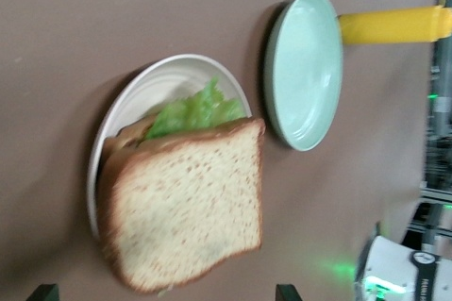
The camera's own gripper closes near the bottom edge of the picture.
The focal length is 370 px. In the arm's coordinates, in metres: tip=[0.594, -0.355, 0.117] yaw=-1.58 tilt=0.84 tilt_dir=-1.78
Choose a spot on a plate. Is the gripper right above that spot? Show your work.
Plate: pixel (108, 131)
Spot straight below the gripper: (39, 218)
Offset right in the picture ~ 0.053 m
Offset up in the picture ~ 0.053 m
Picture right, in the arm's axes = (cos(yaw), sin(yaw)) = (cos(-1.58), sin(-1.58)) = (-0.009, -1.000)
Picture up, in the arm's axes = (-sin(yaw), cos(yaw)) = (1.000, -0.009)
Move = offset right * picture right + offset up * picture up = 0.053 * (-0.009, -1.000) + 0.053 * (1.000, -0.009) = (0.053, -0.053) m
Target = tip + move = (0.594, -0.355) + (0.053, -0.053) = (0.647, -0.408) m
Length of the move = sqrt(0.053**2 + (-0.053)**2) = 0.075 m
Lined up (within 0.02 m)? 0.075 >= 0.02, so no
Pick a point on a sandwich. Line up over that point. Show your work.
Sandwich: pixel (183, 210)
Spot straight below the gripper: (39, 218)
Offset right in the picture ~ 0.082 m
Offset up in the picture ~ -0.006 m, after correcting for the viewing angle (in raw pixels, the point is above the landing spot)
Picture right, in the arm's axes = (cos(yaw), sin(yaw)) = (cos(-1.58), sin(-1.58)) = (-0.009, -1.000)
Picture up, in the arm's axes = (-sin(yaw), cos(yaw)) = (1.000, -0.009)
Move = offset right * picture right + offset up * picture up = 0.082 * (-0.009, -1.000) + (-0.006) * (1.000, -0.009) = (-0.007, -0.082) m
Target = tip + move = (0.594, -0.355) + (-0.007, -0.082) = (0.587, -0.437) m
Length of the move = sqrt((-0.007)**2 + (-0.082)**2) = 0.082 m
Lined up already (within 0.02 m)? 0.082 >= 0.02, so no
